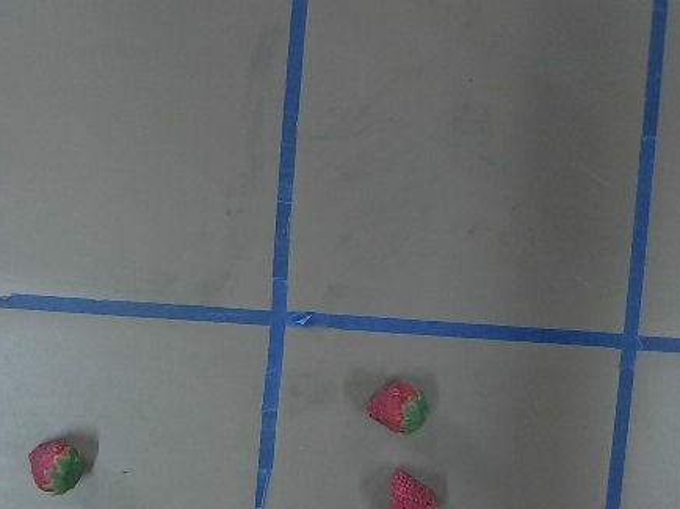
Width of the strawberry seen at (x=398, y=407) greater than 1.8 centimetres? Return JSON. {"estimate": true}
